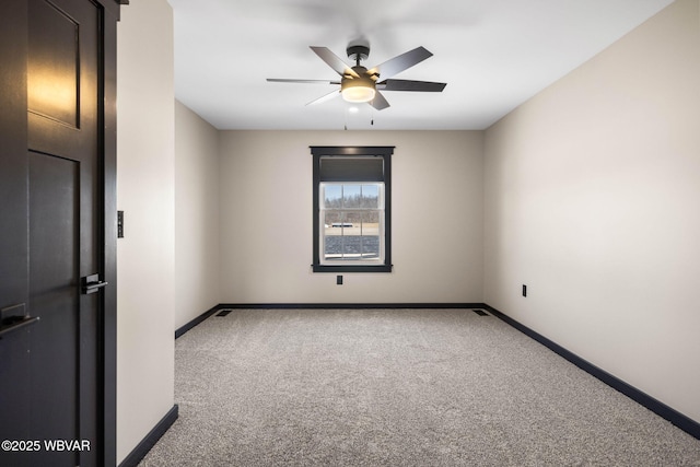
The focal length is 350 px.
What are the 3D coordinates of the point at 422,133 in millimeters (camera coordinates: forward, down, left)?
(5273, -1500, -1096)

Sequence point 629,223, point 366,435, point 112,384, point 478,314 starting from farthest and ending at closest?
point 478,314 → point 629,223 → point 366,435 → point 112,384

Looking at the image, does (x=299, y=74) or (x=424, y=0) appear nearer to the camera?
(x=424, y=0)

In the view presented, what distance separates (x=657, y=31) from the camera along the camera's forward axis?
2.35 m

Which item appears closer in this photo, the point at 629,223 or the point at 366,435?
the point at 366,435

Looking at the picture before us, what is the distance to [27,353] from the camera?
119 cm

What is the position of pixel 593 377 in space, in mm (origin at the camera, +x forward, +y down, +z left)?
(2883, 1189, -2004)

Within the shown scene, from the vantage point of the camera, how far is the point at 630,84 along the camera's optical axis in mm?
2584

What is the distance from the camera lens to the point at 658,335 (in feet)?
7.74

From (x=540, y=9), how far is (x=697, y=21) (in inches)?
34.3

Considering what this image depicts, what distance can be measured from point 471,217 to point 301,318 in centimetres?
293

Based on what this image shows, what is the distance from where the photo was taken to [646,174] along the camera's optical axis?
8.02 feet

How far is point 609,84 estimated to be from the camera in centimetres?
278

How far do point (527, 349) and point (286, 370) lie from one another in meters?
2.42

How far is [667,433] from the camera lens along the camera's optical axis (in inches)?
82.8

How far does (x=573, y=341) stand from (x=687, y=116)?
2023mm

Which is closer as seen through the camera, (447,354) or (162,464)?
(162,464)

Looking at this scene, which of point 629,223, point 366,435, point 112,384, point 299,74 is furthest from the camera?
point 299,74

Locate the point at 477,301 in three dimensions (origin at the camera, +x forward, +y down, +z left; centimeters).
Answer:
(532, 103, -194)

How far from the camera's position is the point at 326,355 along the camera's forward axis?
11.0 ft

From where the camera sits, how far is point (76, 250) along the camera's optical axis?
1.45 meters

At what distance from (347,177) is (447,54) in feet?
8.71

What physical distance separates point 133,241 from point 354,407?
67.9 inches
